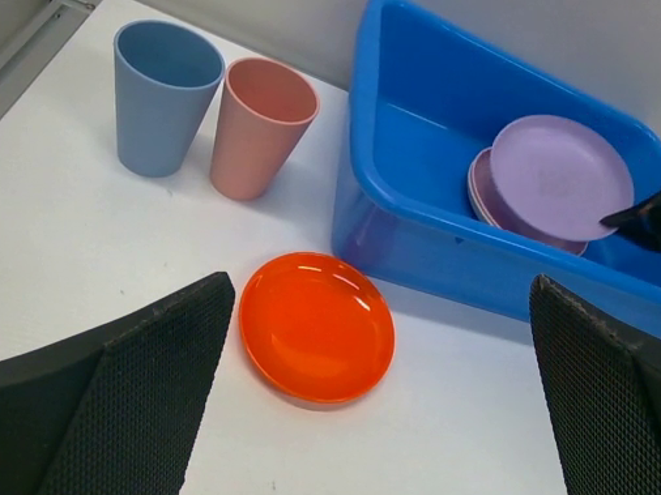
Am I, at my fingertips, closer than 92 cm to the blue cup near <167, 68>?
yes
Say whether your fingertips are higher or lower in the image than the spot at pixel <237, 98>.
lower
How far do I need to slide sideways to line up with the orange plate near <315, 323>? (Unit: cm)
left by 7.3 cm
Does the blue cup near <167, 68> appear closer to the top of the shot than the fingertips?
yes
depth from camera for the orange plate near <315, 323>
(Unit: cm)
47.8 cm
